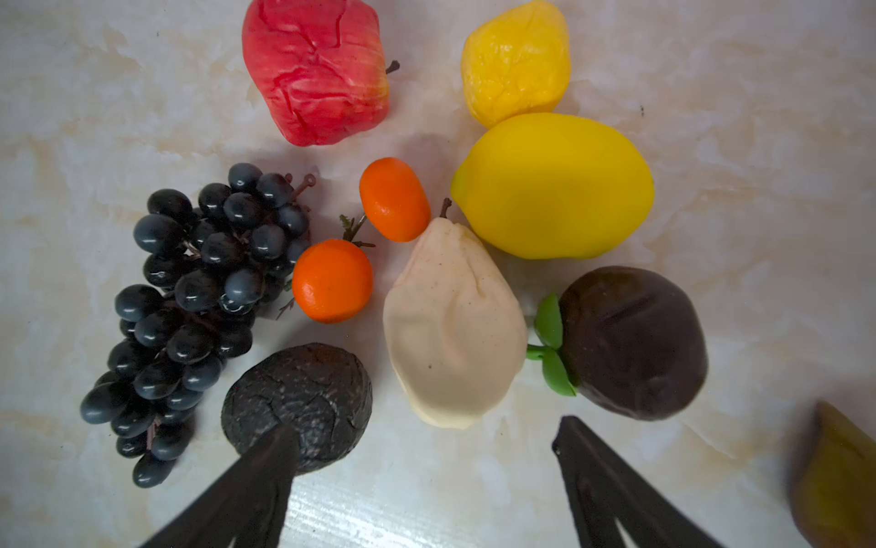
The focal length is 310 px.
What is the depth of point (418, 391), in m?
0.125
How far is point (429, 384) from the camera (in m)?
0.122
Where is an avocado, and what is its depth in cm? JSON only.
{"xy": [304, 403], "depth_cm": 13.0}
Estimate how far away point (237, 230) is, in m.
0.166
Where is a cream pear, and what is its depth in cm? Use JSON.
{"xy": [451, 322], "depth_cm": 12.0}
